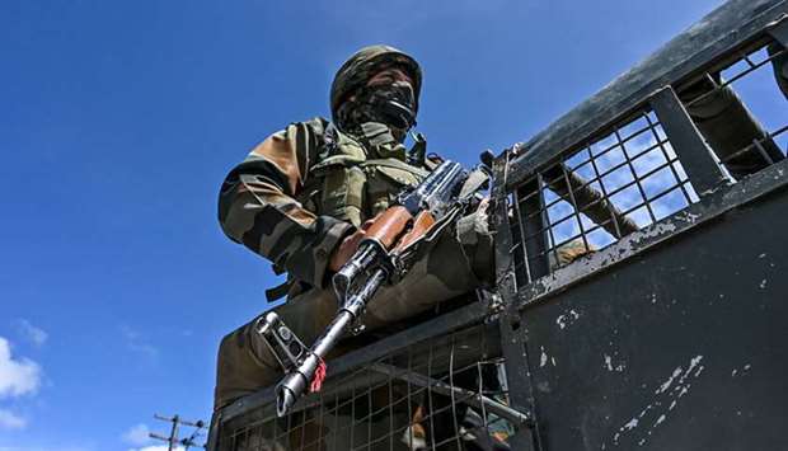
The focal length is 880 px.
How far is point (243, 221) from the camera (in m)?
2.033
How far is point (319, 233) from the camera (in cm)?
189.0
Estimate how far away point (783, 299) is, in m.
1.248
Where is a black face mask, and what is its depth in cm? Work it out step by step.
Pixel: (380, 107)
Edges: (338, 113), (414, 102)
Apparent size = √((414 - 338)² + (113 - 102)²) = 77 px
Actual size ≈ 22.8 cm
Distance = focal length × actual size / apparent size = 880 × 22.8 / 77 = 260.6 cm
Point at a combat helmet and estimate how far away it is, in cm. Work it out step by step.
Pixel: (369, 69)
Edges: (331, 87), (413, 59)
Apparent size = √((413 - 331)² + (87 - 59)²) = 87 px
Actual size ≈ 25.9 cm
Distance = focal length × actual size / apparent size = 880 × 25.9 / 87 = 262.0 cm
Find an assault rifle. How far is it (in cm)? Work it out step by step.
Pixel: (370, 272)
Edges: (276, 407), (479, 168)
Apparent size = √((479 - 276)² + (407 - 168)²) = 314 px
Actual size ≈ 60.2 cm
Distance = focal length × actual size / apparent size = 880 × 60.2 / 314 = 168.7 cm
